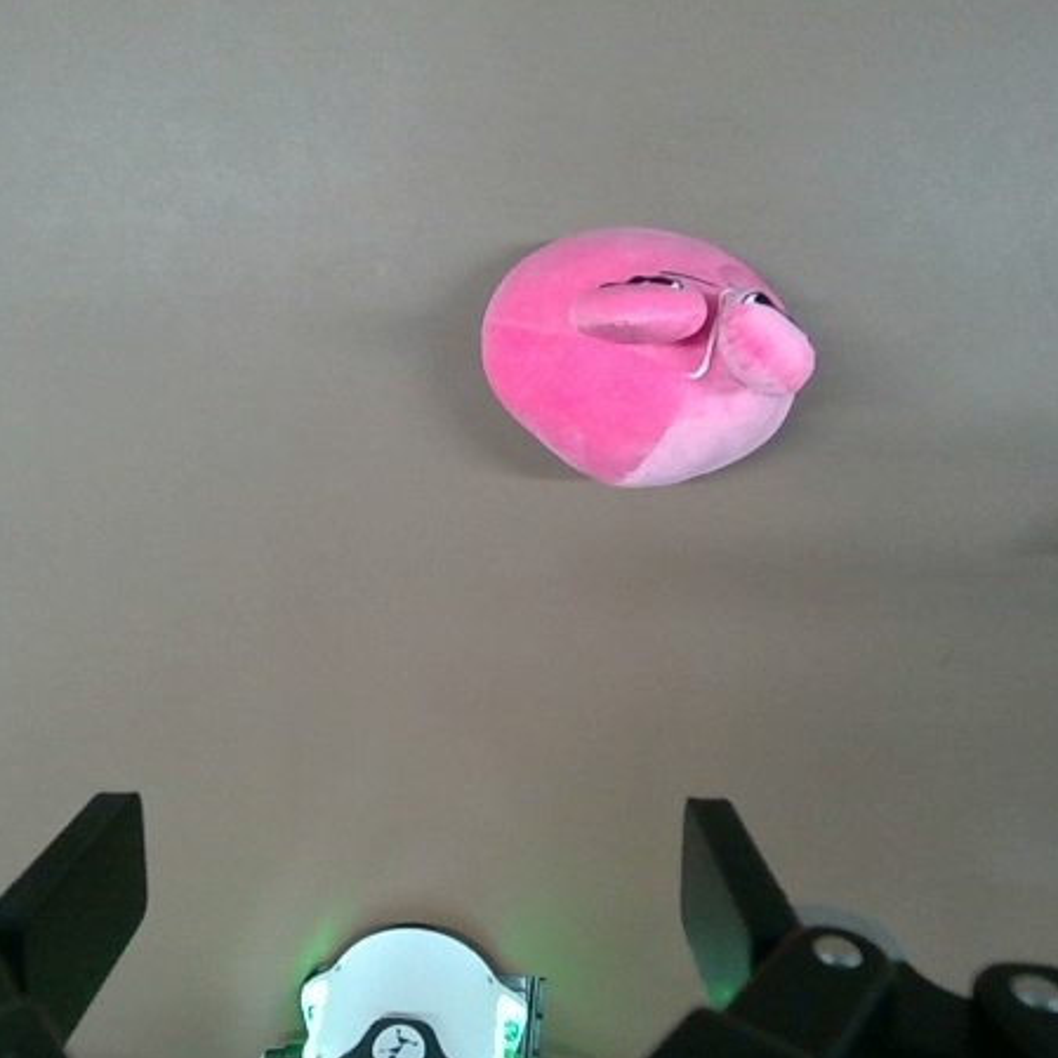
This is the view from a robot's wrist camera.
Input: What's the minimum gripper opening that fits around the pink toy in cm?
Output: Somewhere near 16.2 cm.
